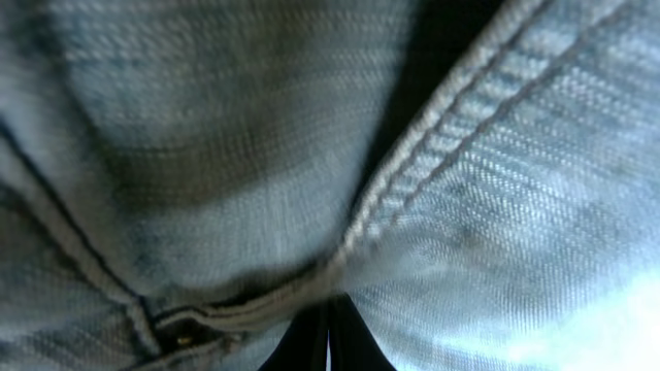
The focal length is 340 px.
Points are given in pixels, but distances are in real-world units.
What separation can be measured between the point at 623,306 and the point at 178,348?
0.478 feet

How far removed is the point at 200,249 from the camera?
0.091m

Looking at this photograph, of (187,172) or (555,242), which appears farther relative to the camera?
(555,242)

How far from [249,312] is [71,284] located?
1.83 inches

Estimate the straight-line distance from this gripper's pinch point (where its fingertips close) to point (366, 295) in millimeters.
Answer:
15

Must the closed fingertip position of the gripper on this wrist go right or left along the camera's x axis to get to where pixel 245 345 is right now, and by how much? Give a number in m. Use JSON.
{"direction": "left", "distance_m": 0.025}

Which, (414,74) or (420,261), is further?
(420,261)

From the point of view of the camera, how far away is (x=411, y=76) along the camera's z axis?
0.083 meters

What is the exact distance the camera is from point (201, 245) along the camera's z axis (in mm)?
91

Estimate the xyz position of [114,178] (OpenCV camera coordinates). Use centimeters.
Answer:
(-5.2, -0.2, 8.0)

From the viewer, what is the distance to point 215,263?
0.093 m

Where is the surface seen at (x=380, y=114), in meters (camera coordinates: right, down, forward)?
(0.013, -0.019, 0.088)

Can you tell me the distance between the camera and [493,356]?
125 millimetres

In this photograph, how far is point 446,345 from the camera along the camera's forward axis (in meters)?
0.120

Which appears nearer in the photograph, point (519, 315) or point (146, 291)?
point (146, 291)

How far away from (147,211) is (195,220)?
12mm

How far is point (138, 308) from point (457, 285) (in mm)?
97

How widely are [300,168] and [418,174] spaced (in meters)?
0.032

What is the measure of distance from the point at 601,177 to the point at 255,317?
10.8 centimetres

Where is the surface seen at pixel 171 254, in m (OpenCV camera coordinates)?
(-0.044, 0.018, 0.091)

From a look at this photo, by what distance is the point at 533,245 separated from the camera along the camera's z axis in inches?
4.09

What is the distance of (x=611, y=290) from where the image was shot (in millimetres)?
109

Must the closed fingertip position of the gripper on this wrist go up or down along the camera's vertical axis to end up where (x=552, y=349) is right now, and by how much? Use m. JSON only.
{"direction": "down", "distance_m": 0.027}

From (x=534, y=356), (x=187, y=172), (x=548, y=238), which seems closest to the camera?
(x=187, y=172)

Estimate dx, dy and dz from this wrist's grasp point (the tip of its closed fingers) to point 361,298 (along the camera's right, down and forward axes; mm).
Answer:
(10, 1, 10)

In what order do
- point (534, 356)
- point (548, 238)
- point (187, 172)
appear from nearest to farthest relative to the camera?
point (187, 172) < point (548, 238) < point (534, 356)

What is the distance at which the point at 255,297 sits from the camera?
0.098 metres
